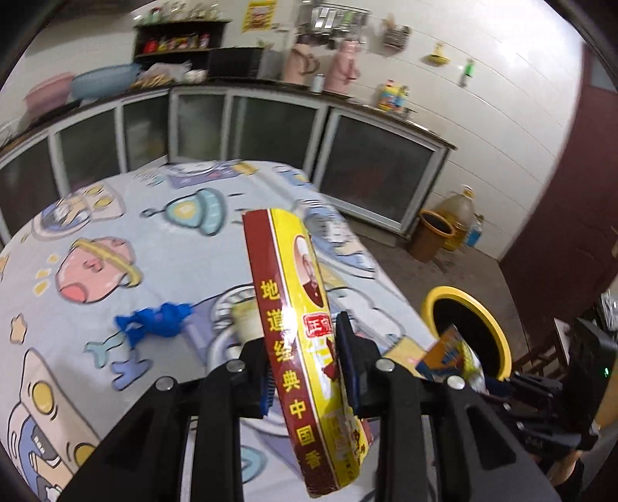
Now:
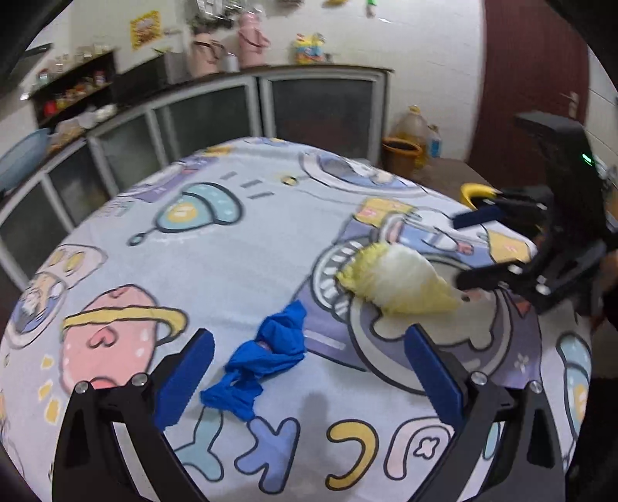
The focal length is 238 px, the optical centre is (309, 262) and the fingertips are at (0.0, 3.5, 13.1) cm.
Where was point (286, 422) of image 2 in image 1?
[145, 361]
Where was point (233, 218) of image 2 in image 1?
[210, 231]
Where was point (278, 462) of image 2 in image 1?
[128, 376]
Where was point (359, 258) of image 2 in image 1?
[252, 302]
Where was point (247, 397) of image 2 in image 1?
[134, 335]
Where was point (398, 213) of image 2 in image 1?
[326, 285]
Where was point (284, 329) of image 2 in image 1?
[167, 311]
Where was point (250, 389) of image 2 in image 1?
[140, 332]
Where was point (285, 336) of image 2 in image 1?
[166, 316]
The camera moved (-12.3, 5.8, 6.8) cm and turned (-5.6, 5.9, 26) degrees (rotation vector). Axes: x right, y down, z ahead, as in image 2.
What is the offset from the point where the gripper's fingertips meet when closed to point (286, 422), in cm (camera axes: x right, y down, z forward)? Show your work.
In image 1: (145, 361)
Lens distortion: too large to triangulate
Depth by eye ≈ 13.2 cm
Right of the camera ≈ -1.5 cm
Down from the camera ≈ 10.7 cm
Offset = (right, down, depth) - fingertips = (-1.5, 10.7, 13.2) - (0.0, 3.5, 13.1) = (-1.5, 7.2, 0.1) cm
If I closed now, would that point be between the fingertips? no
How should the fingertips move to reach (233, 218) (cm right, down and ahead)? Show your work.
In image 1: (210, 231)
Lens distortion: too large to triangulate
Depth by eye ≈ 29.1 cm
Right of the camera ≈ -9.7 cm
Down from the camera ≈ -5.7 cm
Offset = (right, down, depth) - fingertips = (-9.7, -5.7, 29.1) - (0.0, 3.5, 13.1) = (-9.7, -9.2, 16.0) cm
If I closed now, would that point be between the fingertips? no
